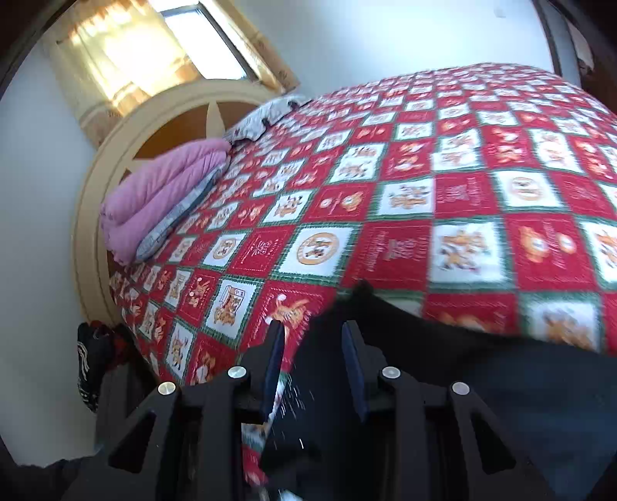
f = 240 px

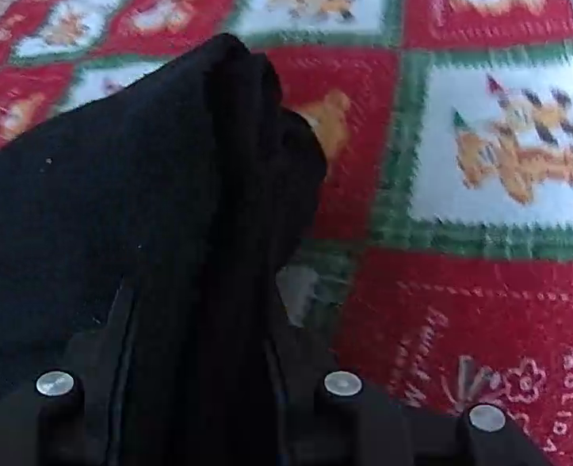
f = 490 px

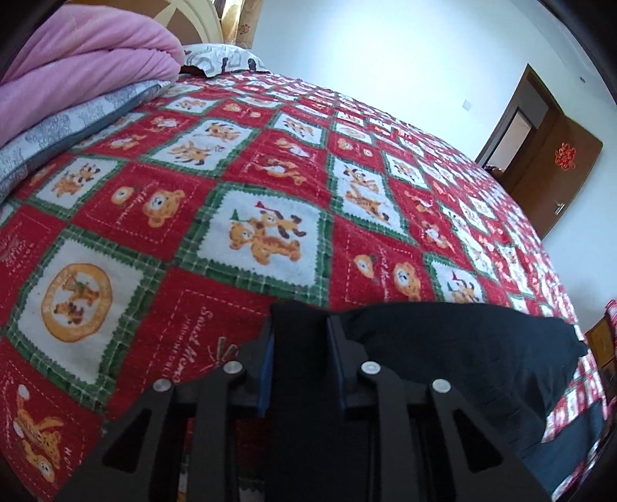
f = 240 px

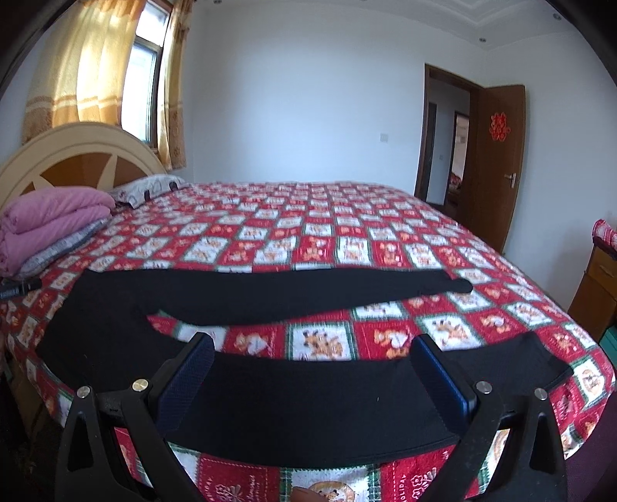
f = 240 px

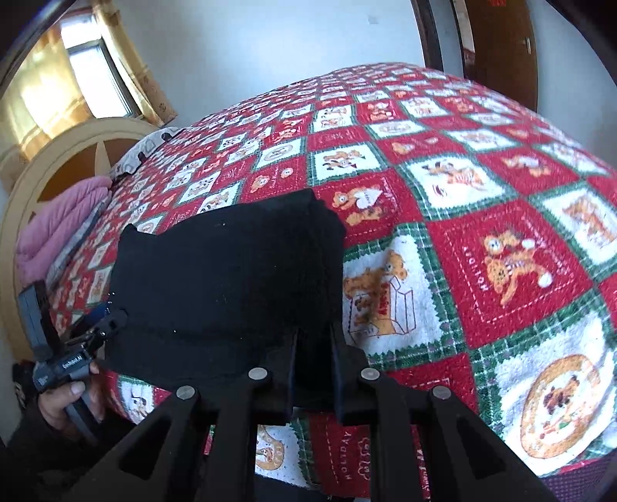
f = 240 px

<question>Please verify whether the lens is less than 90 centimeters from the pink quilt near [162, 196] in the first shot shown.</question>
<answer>Yes.</answer>
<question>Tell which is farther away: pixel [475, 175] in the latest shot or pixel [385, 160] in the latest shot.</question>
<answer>pixel [385, 160] in the latest shot</answer>
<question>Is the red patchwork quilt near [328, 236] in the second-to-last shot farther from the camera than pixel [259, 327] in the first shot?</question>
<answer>Yes.</answer>
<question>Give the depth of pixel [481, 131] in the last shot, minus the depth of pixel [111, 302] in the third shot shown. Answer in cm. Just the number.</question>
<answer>14.2</answer>
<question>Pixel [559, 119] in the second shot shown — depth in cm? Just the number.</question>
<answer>16.0</answer>
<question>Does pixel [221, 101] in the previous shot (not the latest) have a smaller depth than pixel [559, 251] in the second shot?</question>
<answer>No.</answer>
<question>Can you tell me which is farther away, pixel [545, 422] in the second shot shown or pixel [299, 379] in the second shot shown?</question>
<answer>pixel [545, 422] in the second shot shown</answer>
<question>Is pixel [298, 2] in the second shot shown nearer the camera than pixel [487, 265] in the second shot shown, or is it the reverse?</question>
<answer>pixel [487, 265] in the second shot shown</answer>
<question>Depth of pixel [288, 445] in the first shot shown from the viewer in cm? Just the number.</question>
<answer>14.2</answer>
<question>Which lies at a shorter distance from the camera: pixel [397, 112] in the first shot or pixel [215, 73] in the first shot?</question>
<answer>pixel [397, 112] in the first shot</answer>
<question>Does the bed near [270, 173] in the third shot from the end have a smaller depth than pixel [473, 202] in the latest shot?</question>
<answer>No.</answer>
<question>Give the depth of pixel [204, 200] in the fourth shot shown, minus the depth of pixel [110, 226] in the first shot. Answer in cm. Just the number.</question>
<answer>48.9</answer>
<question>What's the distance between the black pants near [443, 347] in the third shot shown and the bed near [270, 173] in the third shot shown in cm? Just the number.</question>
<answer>20.5</answer>
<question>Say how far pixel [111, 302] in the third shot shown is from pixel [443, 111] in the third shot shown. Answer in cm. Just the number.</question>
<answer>257.3</answer>
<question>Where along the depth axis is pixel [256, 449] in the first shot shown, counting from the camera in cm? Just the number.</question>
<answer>18.0</answer>
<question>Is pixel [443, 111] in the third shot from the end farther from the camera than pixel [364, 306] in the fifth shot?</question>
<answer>Yes.</answer>
